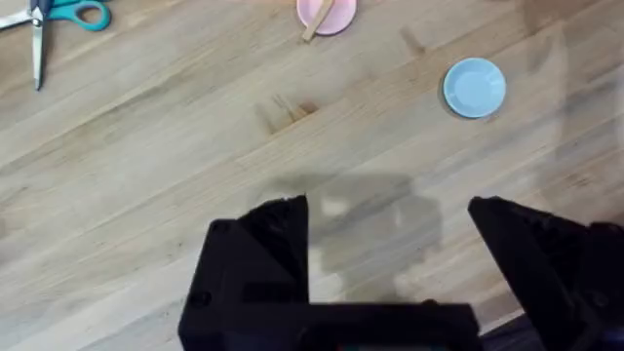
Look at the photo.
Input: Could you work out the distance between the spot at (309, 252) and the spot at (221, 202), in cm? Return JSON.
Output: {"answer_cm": 13.5}
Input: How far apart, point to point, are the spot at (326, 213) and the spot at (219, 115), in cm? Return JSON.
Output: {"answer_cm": 19.7}
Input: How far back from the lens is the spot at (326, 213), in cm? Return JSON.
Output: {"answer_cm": 47.3}
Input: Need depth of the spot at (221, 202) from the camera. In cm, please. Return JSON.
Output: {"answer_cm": 47.9}
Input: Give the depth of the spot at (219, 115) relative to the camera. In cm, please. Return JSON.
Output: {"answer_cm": 48.6}
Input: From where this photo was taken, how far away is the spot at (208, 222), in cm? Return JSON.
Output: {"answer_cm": 47.8}
